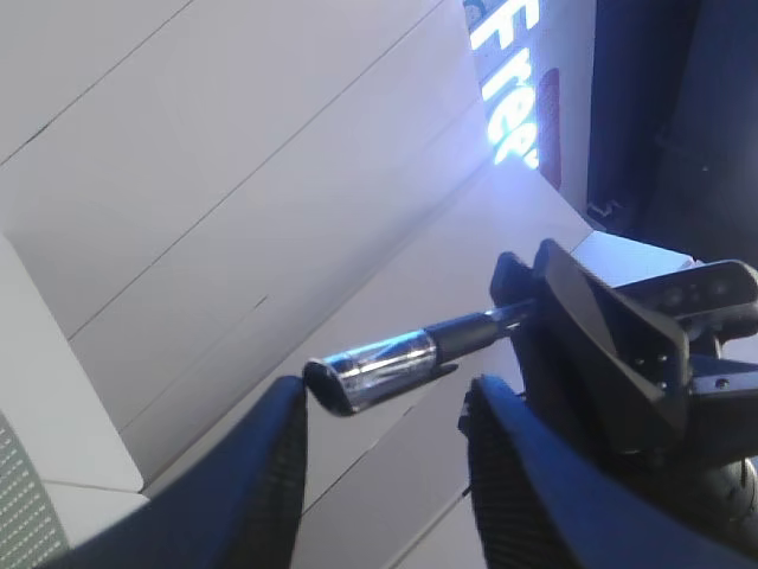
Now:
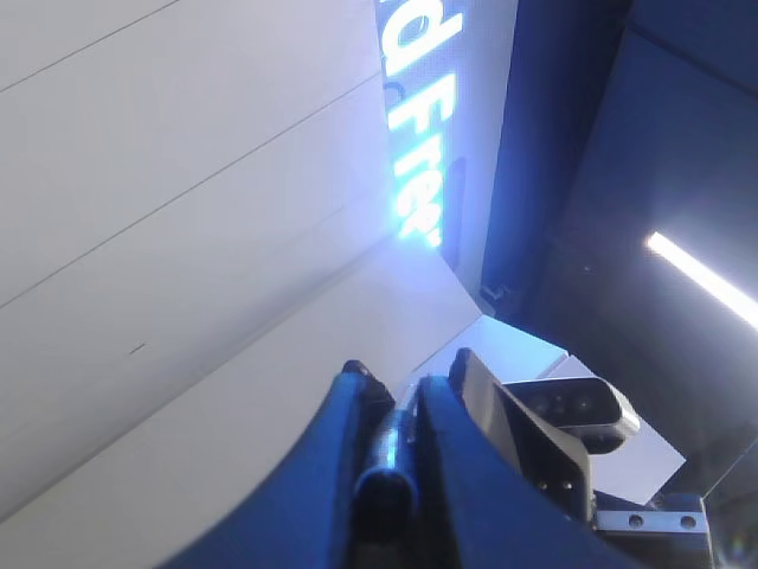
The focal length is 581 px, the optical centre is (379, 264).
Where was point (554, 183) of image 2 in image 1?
[661, 79]
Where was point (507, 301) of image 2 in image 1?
[618, 217]
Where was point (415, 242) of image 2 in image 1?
[512, 164]
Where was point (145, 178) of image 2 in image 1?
[244, 137]
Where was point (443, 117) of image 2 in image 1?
[529, 26]
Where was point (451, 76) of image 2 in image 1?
out of view
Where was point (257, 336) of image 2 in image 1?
[366, 278]
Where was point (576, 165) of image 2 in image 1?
[684, 56]
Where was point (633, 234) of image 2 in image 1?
[757, 122]
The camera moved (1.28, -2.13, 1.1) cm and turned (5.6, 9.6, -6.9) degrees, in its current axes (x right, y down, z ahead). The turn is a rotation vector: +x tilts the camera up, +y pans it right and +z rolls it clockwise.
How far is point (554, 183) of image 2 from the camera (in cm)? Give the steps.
In image 1: (661, 79)
Lens distortion: small
With the camera's turn undone = (661, 79) rotated by (-5.6, -9.6, 6.9) degrees = (559, 176)
Disparity in y = 176 − 183 = -7 px, too small to triangulate
Estimated depth ≈ 196.1 cm
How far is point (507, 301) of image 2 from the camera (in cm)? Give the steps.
In image 1: (618, 217)
Lens distortion: small
With the camera's turn undone = (618, 217) rotated by (-5.6, -9.6, 6.9) degrees = (511, 297)
Disparity in x = 511 − 507 = 4 px, too small to triangulate
Estimated depth ≈ 231.3 cm
